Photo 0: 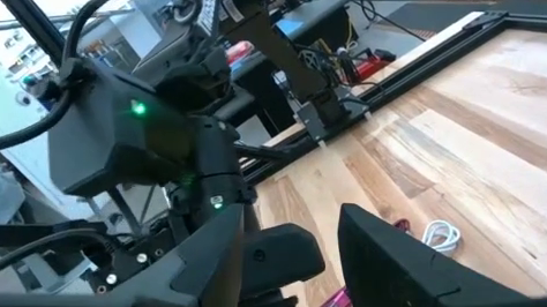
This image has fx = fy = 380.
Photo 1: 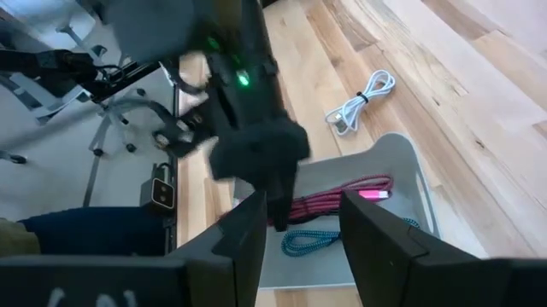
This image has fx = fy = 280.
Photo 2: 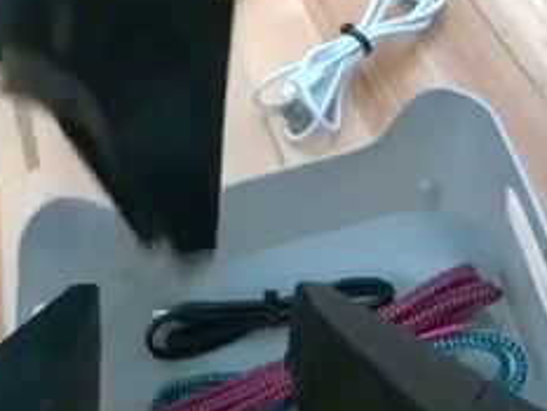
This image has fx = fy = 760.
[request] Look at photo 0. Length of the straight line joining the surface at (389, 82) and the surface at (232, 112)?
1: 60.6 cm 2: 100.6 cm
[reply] 1
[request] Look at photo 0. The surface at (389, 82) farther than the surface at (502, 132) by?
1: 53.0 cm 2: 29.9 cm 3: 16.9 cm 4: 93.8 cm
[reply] 2
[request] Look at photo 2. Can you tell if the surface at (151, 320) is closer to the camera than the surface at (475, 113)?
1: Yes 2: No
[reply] 2
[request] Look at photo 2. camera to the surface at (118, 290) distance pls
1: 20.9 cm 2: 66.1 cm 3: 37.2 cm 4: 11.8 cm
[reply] 3
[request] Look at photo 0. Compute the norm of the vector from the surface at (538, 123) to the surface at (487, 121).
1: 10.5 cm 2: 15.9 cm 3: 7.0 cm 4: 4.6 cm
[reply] 3
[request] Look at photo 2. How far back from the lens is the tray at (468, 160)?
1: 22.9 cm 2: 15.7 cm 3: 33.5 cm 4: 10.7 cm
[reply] 3
